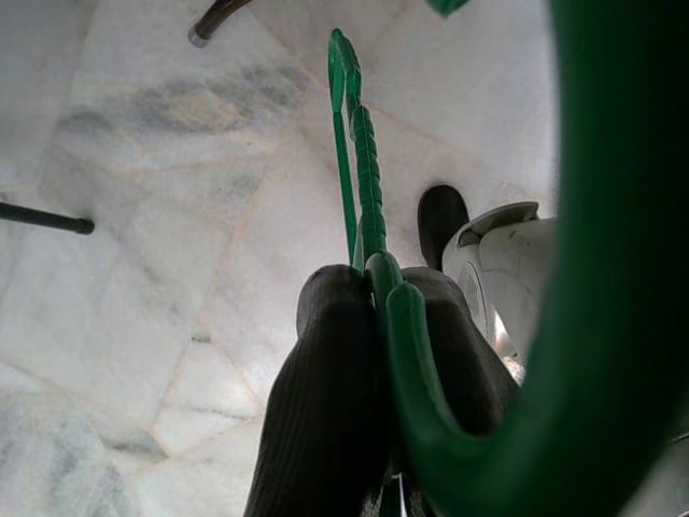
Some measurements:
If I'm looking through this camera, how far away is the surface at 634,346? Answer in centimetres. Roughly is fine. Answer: 6 cm
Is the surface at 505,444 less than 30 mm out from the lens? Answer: Nope
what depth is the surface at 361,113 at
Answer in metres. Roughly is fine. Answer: 0.13 m
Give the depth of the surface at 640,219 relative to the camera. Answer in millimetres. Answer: 64 mm
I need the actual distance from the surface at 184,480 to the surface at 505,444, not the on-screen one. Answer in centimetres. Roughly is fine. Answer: 83 cm
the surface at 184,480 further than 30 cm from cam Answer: Yep
